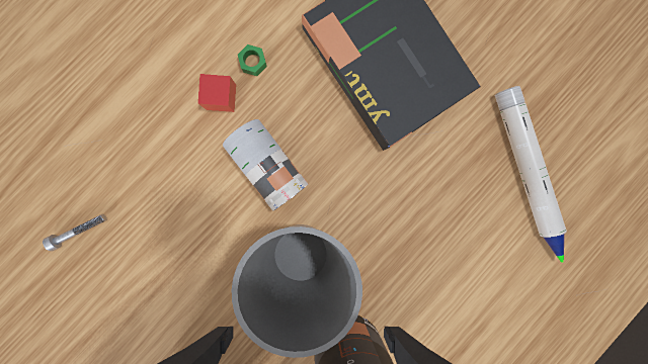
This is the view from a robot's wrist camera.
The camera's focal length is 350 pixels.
Operator: In the approach direction, what's the distance between the fingertips and the battery located at [264, 164] in cm? Just the number.
Robot: 9.2
Operator: How far is the marker located at [532, 167] from the fingertips, broken down into sideways, up-down and forward-back in cm?
Robot: right 16.8; up 7.4; forward 11.5
Operator: How far laterally do the gripper fingers have to travel to be aligned with the battery located at [264, 164] in cm?
Robot: left 3.3
Operator: How much further along its pointing direction must the tool tip go to reach the level of the cup located at [297, 291] in cm? Just the number.
Robot: 9.8
Operator: How big a vertical shift, in the gripper frame, aims the gripper at the battery located at [264, 164] in cm?
Robot: up 7.6
Operator: Based on this wrist cam shot, is the box located at [389, 62] left of where the TCP is now? Answer yes or no.
Robot: no
Operator: tcp to the box located at [389, 62] along the approach axis, how far
Use cm. Just the number.
Robot: 10.7
